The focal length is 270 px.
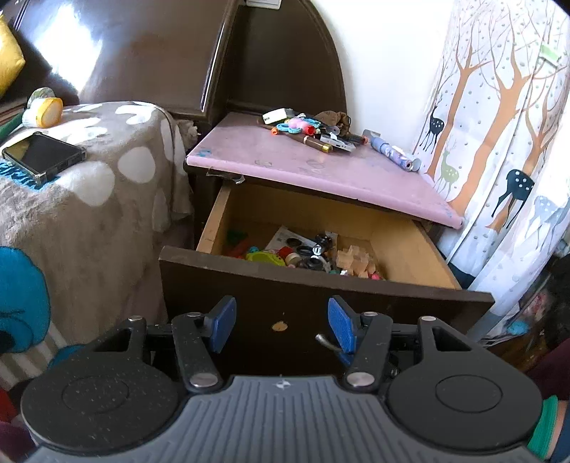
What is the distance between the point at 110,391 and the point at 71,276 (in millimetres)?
205

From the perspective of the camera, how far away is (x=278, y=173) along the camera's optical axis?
1.193ft

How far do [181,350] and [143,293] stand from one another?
1.004 ft

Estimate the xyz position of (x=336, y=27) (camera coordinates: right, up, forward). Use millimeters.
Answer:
(137, 545, 521)

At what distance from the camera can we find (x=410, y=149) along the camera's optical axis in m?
0.672

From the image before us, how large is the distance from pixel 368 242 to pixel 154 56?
0.610 metres

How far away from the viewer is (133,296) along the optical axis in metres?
0.297

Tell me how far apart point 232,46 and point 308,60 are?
20.0cm

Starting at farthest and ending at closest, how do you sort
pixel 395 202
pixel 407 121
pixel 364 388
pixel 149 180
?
pixel 407 121 → pixel 395 202 → pixel 149 180 → pixel 364 388

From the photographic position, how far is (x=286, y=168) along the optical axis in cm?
37.3

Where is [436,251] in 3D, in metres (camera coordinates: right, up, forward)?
(0.254, -0.021, 0.392)

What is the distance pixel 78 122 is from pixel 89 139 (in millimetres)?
106

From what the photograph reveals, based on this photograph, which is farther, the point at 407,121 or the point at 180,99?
the point at 407,121

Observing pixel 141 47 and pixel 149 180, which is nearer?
pixel 149 180

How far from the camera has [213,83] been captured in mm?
446

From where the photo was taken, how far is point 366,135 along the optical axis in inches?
27.98

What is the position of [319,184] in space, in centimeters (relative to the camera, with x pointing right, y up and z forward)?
(5.1, 7.7, 37.1)

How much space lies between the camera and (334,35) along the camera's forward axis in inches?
21.06

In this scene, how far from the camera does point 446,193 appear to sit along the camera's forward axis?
1.536 feet

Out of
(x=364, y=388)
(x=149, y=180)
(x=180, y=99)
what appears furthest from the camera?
(x=180, y=99)

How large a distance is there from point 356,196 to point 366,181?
56mm

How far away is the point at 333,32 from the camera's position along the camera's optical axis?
53.0 cm
